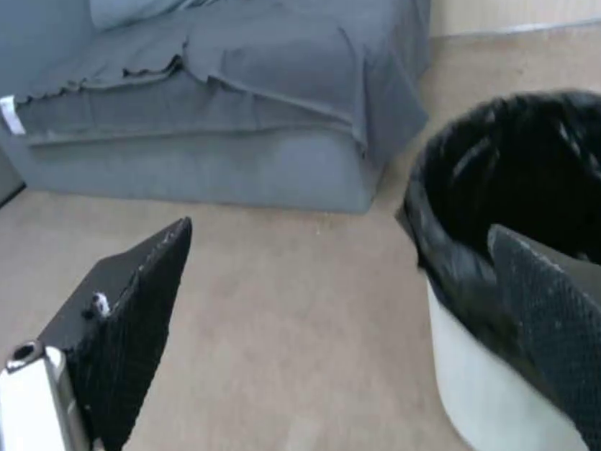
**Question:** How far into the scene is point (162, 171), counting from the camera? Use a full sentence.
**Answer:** Measured from the camera, point (162, 171) is 98.1 cm away.

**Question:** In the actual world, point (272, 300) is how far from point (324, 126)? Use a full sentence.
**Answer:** Taking depth into account, point (272, 300) and point (324, 126) are 27.3 cm apart.

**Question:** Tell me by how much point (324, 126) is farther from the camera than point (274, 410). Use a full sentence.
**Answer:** The depth offset of point (324, 126) relative to point (274, 410) is 14.2 cm.

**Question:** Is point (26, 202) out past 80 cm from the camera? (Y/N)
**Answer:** Y

